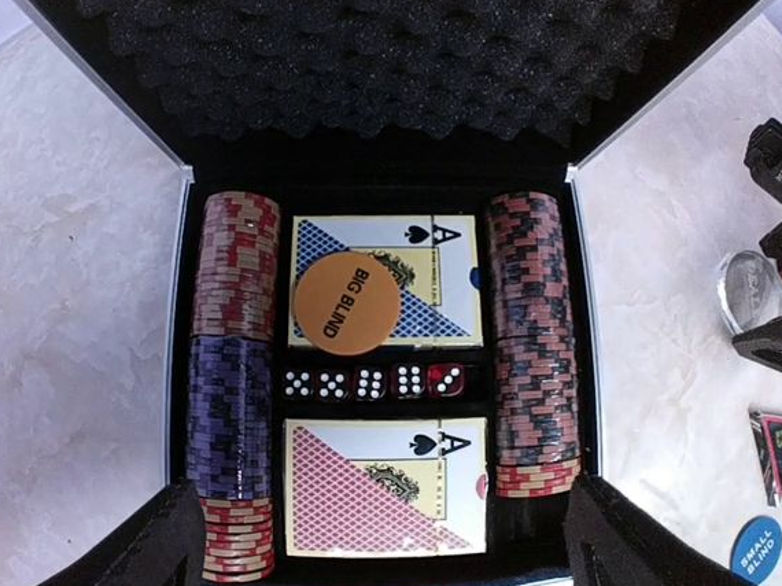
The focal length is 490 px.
(1) Let's figure out how wide the orange round button at pixel (346, 298) is.
Solution: 4.8 centimeters
(2) Tell me the distance between the camera and the orange round button at pixel (346, 298).
Solution: 22.1 centimeters
